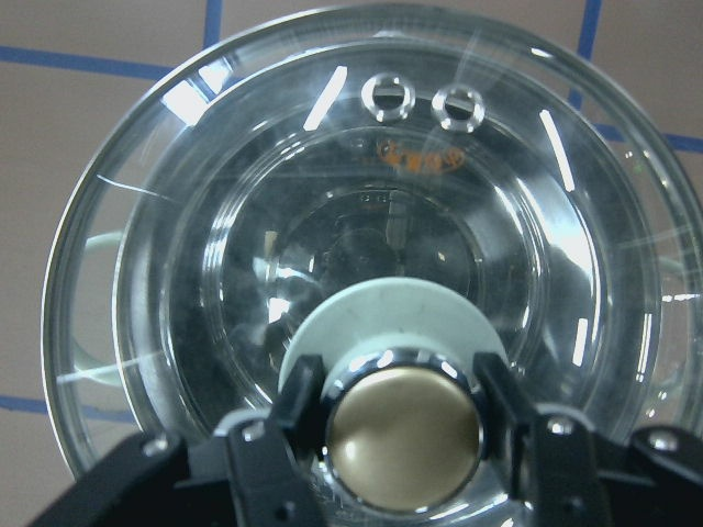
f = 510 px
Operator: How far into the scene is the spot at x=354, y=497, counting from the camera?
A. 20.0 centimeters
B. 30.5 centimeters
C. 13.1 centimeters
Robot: C
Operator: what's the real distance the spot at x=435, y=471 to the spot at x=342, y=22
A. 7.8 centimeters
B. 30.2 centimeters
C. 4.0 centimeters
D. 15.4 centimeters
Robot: D
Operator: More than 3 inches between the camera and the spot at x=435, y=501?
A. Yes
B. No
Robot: A
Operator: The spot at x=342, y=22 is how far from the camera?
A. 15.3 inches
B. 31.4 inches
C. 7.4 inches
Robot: C
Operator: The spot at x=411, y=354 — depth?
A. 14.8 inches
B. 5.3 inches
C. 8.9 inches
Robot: B
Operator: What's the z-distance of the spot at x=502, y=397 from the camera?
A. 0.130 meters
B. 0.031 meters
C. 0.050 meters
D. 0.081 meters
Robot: A
